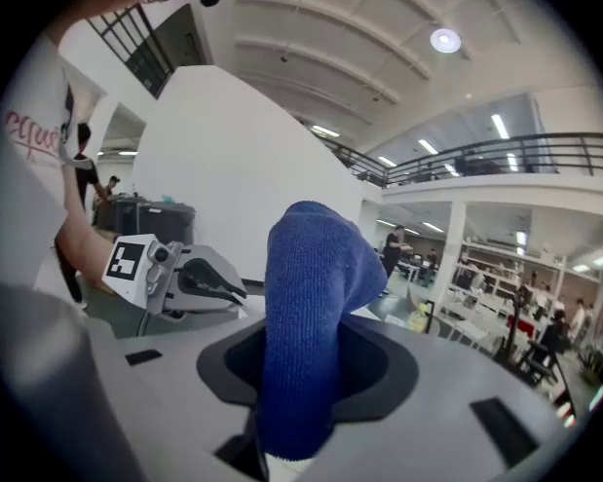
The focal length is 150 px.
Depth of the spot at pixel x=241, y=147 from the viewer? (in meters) approximately 1.807 m
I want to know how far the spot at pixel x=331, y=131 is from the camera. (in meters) approximately 6.005 m
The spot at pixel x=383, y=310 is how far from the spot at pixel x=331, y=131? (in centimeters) approximately 747.9 cm
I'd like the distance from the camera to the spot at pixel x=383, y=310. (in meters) approximately 2.381 m
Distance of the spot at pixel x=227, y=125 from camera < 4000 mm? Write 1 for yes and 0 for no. 1
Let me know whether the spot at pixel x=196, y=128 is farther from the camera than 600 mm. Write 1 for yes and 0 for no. 1
